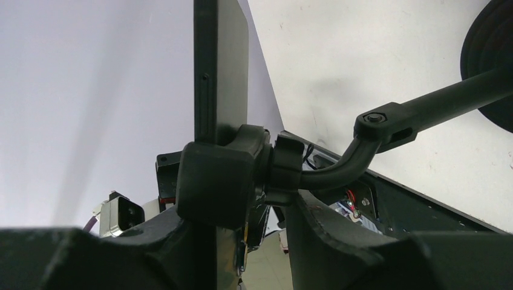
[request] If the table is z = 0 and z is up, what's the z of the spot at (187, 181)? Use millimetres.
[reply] 234 millimetres
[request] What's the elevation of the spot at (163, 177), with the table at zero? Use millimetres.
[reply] 288 millimetres
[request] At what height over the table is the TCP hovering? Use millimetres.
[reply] 207 millimetres
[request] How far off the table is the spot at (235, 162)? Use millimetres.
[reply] 218 millimetres
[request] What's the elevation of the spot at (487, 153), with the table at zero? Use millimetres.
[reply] 0 millimetres
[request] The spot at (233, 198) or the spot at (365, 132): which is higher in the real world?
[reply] The spot at (233, 198)
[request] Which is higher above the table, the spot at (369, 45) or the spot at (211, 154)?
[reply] The spot at (211, 154)
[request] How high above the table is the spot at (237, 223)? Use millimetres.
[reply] 224 millimetres
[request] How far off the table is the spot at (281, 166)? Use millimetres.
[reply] 200 millimetres
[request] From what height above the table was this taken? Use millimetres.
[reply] 224 millimetres
